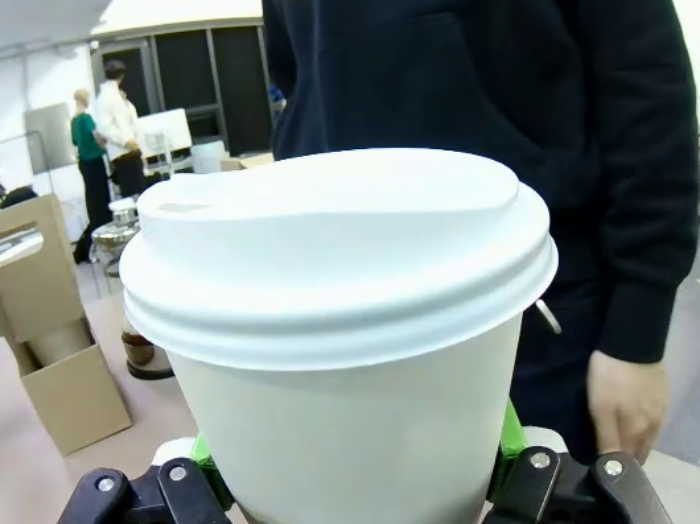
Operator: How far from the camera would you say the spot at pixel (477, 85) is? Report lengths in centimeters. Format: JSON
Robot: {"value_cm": 30.2}
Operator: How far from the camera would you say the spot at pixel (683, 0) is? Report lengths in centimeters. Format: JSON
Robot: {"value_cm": 429.5}
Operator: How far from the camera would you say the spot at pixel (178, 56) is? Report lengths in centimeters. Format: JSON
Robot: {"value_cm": 587.8}
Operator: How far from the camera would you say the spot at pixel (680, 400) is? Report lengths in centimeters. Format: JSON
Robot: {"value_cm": 148.8}
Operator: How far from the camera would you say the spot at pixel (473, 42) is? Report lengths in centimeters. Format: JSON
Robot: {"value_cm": 29.8}
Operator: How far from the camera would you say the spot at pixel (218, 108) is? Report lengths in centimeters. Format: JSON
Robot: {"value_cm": 639.6}
